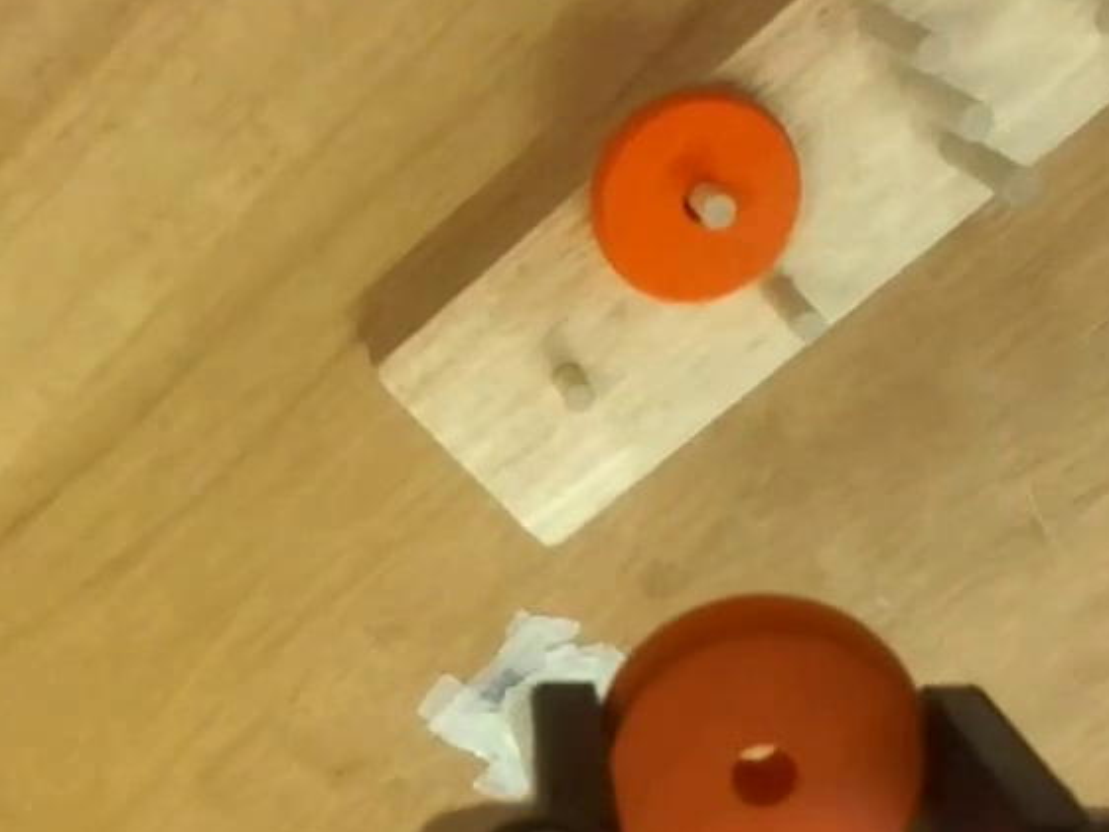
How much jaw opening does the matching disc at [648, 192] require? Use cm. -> Best guess: 3.7 cm.
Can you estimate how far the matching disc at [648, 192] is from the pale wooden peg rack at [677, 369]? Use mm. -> About 40 mm, straight-line.
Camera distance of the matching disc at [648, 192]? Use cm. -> About 25.2 cm.
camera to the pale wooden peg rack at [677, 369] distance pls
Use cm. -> Somewhere near 28.0 cm.
